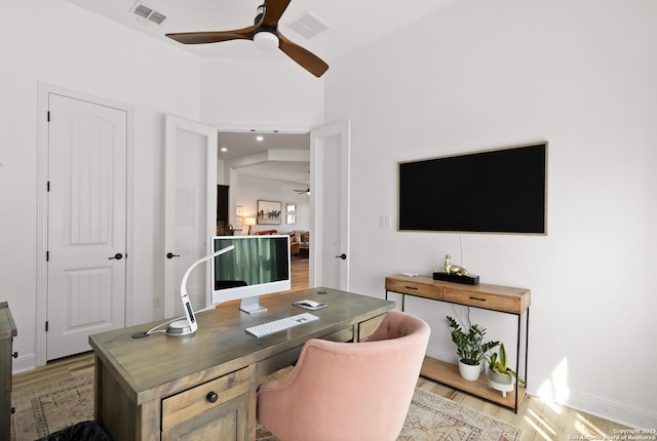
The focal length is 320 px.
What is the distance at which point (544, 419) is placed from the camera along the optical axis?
2.10 m

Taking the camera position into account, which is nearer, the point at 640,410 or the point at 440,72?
the point at 640,410

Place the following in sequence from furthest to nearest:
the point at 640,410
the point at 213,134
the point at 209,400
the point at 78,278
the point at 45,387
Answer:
the point at 213,134 → the point at 78,278 → the point at 45,387 → the point at 640,410 → the point at 209,400

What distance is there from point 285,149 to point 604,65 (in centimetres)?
558

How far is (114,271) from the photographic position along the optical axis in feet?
10.6

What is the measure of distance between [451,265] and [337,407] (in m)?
1.91

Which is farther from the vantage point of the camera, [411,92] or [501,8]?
[411,92]

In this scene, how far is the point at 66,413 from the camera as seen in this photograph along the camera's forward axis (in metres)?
2.10

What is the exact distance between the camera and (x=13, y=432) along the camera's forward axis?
6.27 ft

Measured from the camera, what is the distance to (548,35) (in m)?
2.37

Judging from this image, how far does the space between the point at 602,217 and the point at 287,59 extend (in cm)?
348

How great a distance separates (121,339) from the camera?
141 centimetres

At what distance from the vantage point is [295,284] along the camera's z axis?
6.46m

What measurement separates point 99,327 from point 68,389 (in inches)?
32.3

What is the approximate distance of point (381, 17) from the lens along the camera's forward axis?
308cm

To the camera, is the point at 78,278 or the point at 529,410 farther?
the point at 78,278

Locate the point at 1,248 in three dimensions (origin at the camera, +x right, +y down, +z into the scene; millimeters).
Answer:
(-2611, 225, 2588)

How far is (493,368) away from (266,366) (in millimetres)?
1825

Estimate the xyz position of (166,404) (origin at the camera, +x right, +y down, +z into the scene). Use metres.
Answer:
(-0.53, 0.60, 1.06)

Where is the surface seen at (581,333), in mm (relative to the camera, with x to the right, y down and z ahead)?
(1740, 780, 2229)

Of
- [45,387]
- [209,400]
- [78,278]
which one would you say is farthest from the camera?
[78,278]

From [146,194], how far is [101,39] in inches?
60.0

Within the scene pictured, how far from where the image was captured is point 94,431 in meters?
1.36
